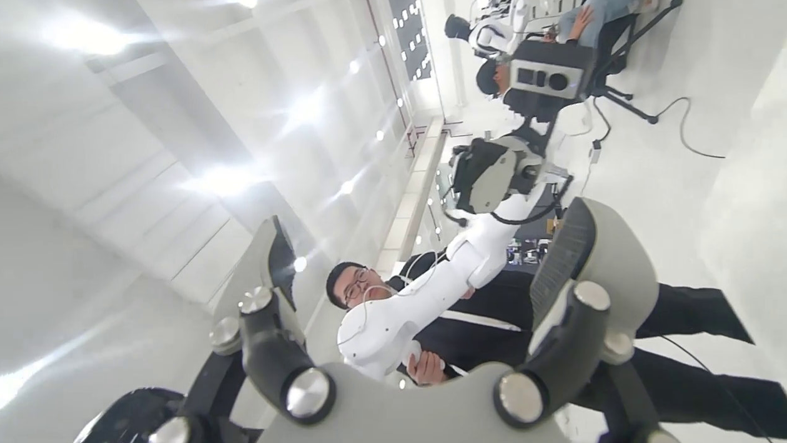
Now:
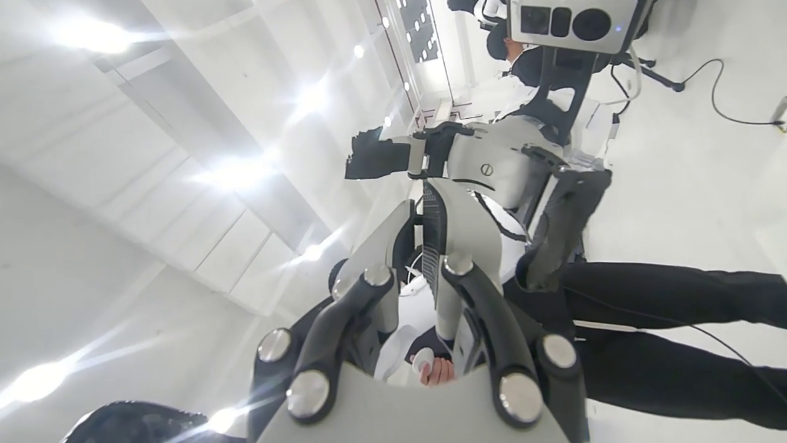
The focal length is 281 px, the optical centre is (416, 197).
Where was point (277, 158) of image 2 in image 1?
[268, 167]
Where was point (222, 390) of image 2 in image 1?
hidden
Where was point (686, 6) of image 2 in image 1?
[658, 49]
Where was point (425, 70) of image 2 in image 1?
[418, 88]
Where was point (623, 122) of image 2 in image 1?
[604, 148]
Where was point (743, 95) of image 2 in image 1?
[707, 130]
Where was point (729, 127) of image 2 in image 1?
[695, 159]
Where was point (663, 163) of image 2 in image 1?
[638, 188]
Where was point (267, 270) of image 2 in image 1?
hidden
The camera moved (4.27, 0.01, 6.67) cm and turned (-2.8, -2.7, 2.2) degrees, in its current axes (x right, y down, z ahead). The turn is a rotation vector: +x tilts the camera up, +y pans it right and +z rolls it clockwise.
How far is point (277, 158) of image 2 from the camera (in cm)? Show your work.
In image 1: (268, 167)
Lens distortion: small
Corrected for the turn = (268, 167) rotated by (2.8, 2.7, -2.2) degrees = (282, 159)
Disparity in x = 282 - 277 = 5 px, too small to triangulate
Depth by eye ~ 449.2 cm
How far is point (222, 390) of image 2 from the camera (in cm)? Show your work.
In image 1: hidden, so can't triangulate
Depth by eye ~ 419.3 cm
